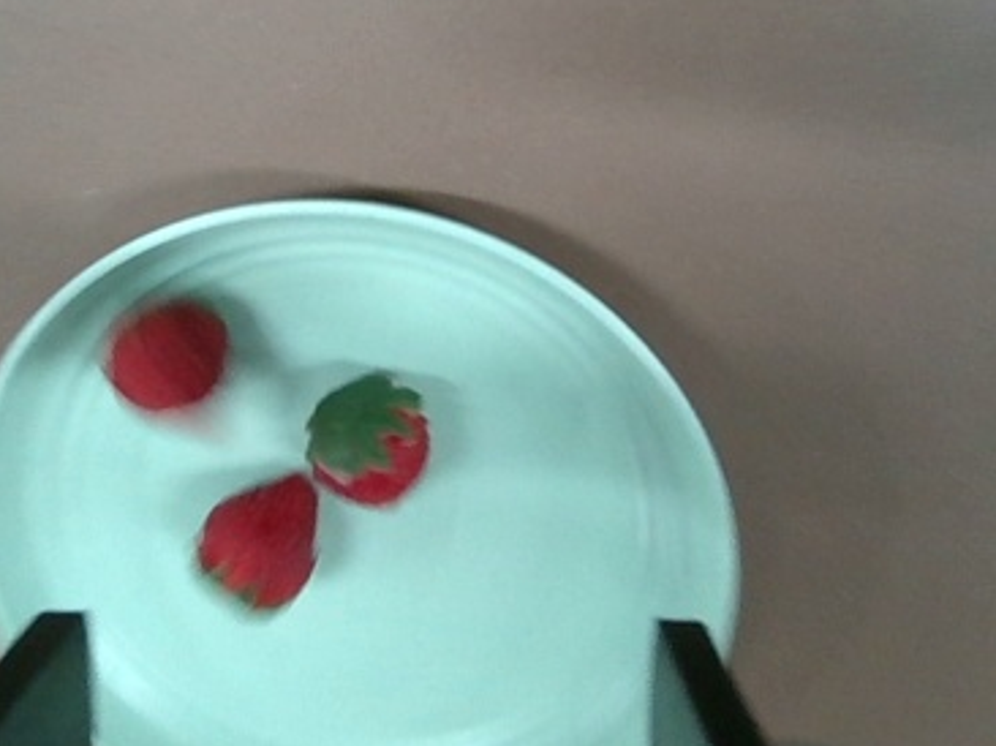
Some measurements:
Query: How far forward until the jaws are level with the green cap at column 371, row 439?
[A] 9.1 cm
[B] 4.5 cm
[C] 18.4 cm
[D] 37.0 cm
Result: A
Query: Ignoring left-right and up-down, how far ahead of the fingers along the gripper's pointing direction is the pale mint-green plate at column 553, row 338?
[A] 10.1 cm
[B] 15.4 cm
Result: A
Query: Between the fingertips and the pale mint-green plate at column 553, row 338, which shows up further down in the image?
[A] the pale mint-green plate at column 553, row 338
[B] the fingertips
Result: B
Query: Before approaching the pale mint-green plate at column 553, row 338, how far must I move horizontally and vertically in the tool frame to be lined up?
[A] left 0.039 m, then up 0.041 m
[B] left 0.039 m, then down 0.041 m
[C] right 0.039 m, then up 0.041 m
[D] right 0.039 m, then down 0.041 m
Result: C
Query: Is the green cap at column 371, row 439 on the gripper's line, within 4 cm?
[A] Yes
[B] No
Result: A
